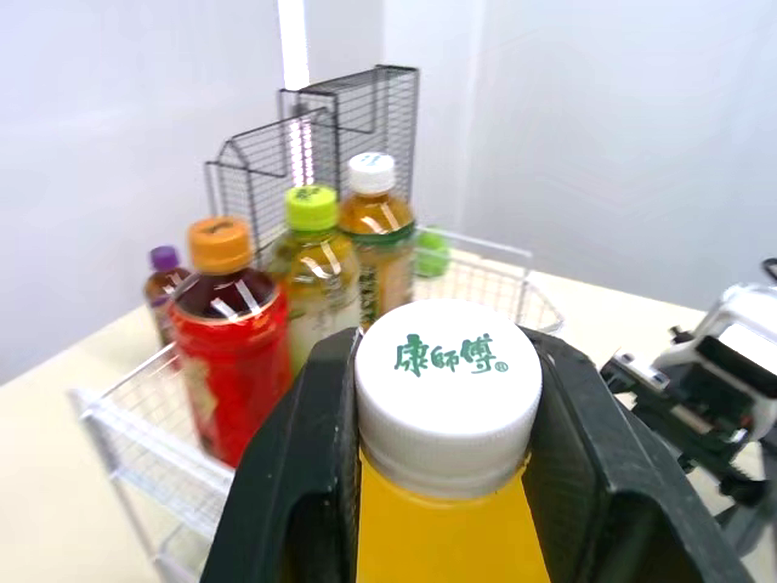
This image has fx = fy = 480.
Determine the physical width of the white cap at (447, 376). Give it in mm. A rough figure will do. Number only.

28

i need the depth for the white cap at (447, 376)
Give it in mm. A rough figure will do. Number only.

76

